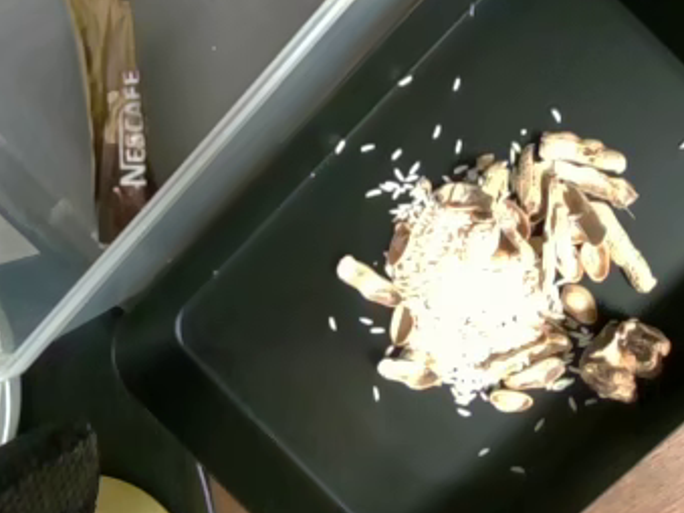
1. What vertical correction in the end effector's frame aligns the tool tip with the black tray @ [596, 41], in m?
Shift 0.022 meters up.
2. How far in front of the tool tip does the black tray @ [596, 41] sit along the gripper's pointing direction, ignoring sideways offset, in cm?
The black tray @ [596, 41]: 21.4 centimeters.
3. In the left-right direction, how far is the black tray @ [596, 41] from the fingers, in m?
0.081 meters right, more or less.
